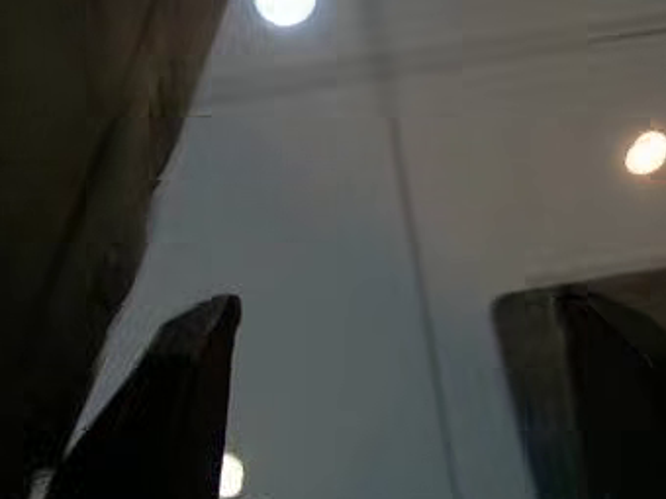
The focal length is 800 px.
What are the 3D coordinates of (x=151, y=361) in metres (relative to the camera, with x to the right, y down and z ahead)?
(-0.021, 0.013, 0.091)

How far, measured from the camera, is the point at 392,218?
2.302 feet

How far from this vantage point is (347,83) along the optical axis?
0.64 m

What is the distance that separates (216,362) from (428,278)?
634mm

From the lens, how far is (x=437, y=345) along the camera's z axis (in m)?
0.76

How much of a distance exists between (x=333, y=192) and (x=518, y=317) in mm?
206

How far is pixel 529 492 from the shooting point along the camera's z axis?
81.5cm

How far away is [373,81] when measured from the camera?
25.08 inches

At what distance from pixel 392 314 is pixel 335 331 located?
0.06m

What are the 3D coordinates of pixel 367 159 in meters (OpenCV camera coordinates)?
(0.030, -0.079, 0.676)

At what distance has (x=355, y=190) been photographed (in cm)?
69.3

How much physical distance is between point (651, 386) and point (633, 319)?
14 mm

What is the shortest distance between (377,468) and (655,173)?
409 millimetres

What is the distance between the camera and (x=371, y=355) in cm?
77.2

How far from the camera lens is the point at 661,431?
0.08 metres

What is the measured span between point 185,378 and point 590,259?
654 mm

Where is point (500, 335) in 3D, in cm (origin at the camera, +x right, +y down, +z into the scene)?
(15.6, 7.8, 74.0)

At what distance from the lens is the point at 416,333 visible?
0.75 m
